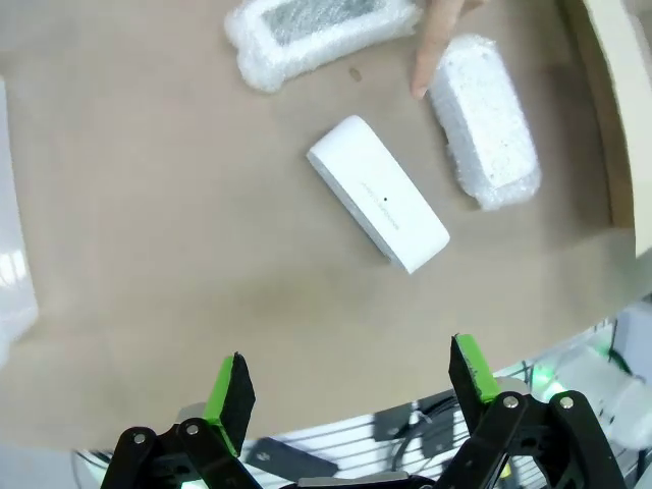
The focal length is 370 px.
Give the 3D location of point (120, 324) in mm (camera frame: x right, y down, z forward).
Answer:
(-207, 78, 329)

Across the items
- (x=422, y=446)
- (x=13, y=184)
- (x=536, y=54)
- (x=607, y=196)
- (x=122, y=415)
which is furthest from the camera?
(x=422, y=446)

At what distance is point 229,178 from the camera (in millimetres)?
330

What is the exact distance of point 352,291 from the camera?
0.362 metres

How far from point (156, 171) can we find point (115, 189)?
46 mm

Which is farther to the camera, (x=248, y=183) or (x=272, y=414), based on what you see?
(x=272, y=414)

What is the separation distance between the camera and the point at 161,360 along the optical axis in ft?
1.117

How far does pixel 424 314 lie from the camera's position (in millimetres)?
377

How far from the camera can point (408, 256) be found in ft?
0.956

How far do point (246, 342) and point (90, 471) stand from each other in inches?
18.59

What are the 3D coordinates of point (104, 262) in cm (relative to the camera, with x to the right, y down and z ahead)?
(-21.7, 1.5, 31.9)

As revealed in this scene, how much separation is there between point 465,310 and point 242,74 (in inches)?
12.93

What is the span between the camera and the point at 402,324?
14.76 inches

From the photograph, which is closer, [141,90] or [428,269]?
[141,90]

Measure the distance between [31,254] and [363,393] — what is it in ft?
1.286

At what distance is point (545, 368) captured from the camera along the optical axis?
0.587 m

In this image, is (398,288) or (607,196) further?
(607,196)

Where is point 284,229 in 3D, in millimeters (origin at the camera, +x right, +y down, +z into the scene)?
(-38, -17, 344)

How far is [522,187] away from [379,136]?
0.151m

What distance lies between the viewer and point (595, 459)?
0.060 meters

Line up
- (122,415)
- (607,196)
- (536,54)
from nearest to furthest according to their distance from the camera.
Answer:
(122,415) < (536,54) < (607,196)

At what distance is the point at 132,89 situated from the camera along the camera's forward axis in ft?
0.995

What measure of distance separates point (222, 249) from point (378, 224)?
0.486ft
